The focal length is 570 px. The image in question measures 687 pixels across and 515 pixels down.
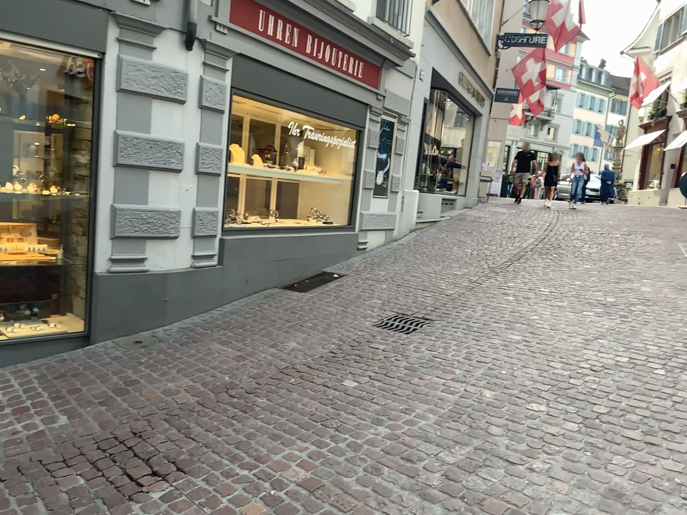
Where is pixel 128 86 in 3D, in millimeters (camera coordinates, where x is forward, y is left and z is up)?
(4258, 1555, 1279)

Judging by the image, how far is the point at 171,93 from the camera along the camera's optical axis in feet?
14.8

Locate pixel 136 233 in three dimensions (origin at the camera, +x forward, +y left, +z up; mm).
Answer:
(4488, 1576, 191)

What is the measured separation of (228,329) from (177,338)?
0.41 meters

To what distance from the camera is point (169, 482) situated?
2.56 meters

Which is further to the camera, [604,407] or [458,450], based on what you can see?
[604,407]

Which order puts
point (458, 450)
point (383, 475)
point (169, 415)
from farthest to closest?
1. point (169, 415)
2. point (458, 450)
3. point (383, 475)

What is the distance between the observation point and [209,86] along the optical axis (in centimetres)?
488

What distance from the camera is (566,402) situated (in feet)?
11.0

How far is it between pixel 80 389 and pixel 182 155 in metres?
2.03

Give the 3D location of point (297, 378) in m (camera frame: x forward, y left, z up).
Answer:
(3.74, 0.26, -0.79)

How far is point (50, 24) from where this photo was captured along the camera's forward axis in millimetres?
3869

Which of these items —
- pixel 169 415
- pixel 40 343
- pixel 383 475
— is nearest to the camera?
pixel 383 475

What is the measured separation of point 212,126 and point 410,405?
3011 millimetres

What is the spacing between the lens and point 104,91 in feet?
13.8

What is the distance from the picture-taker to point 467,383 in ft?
12.0

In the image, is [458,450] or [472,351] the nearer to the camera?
[458,450]

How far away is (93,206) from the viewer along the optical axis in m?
4.36

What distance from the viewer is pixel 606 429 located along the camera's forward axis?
3014 mm

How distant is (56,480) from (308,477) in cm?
115

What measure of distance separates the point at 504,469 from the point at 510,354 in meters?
1.78

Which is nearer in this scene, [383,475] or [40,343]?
[383,475]

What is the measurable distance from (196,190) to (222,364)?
5.46 feet
